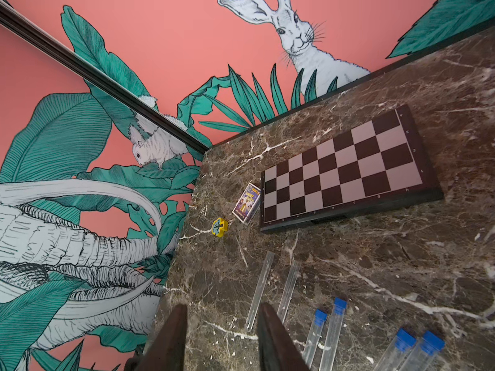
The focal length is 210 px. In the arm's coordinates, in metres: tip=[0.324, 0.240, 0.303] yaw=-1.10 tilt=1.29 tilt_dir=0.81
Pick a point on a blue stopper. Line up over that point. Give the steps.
Blue stopper: at (406, 340)
Spot straight below the gripper: (404, 348)
Error right in the picture: about 0.004 m
Error up in the picture: about 0.006 m
Picture right, in the arm's axes = (cos(yaw), sin(yaw)) = (cos(-1.10), sin(-1.10)) = (0.454, -0.891)
Picture up, in the arm's axes = (-sin(yaw), cos(yaw)) = (0.891, 0.454)
Move = error right * picture right + error up * picture up = 0.004 * (0.454, -0.891) + 0.006 * (0.891, 0.454) = (0.007, -0.001) m
Goal = tip + move = (0.324, 0.240) + (0.007, -0.001) = (0.331, 0.239) m
Length of the move = sqrt(0.007^2 + (-0.001)^2) = 0.007 m
Lined up before moving (within 0.02 m)? 0.007 < 0.02, so yes
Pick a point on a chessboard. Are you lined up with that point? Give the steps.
Chessboard: at (368, 172)
Spot straight below the gripper: (404, 348)
Error right in the picture: about 0.053 m (measured parallel to the ground, though from here the point appears left of the landing spot)
Error up in the picture: about 0.204 m
Picture right, in the arm's axes = (cos(yaw), sin(yaw)) = (cos(-1.10), sin(-1.10)) = (0.454, -0.891)
Picture up, in the arm's axes = (-sin(yaw), cos(yaw)) = (0.891, 0.454)
Move = error right * picture right + error up * picture up = 0.053 * (0.454, -0.891) + 0.204 * (0.891, 0.454) = (0.206, 0.045) m
Goal = tip + move = (0.324, 0.240) + (0.206, 0.045) = (0.530, 0.285) m
Length of the move = sqrt(0.206^2 + 0.045^2) = 0.211 m
Lined up (within 0.02 m)? 0.211 >= 0.02, so no
